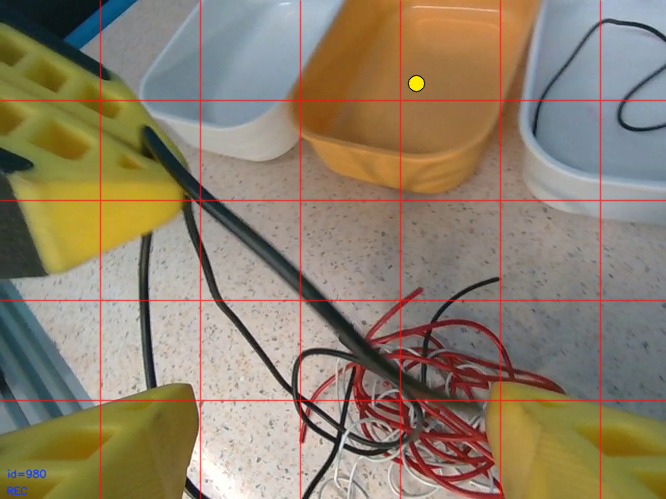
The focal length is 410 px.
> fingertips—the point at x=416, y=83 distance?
The gap is 0.358 m.
